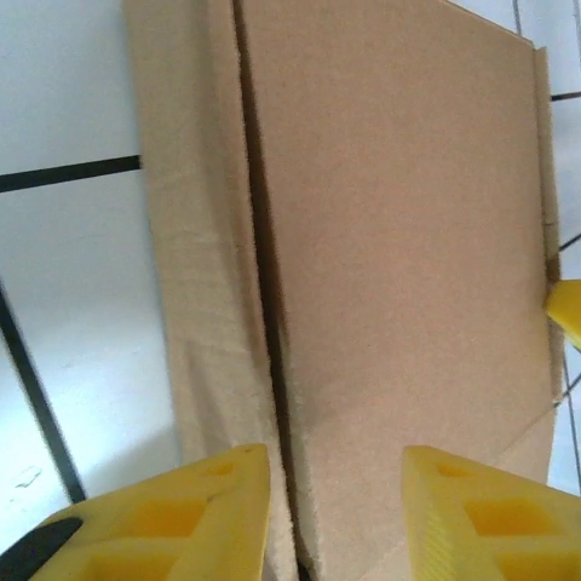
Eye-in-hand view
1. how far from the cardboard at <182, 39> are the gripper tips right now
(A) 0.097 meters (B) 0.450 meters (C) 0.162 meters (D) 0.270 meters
A
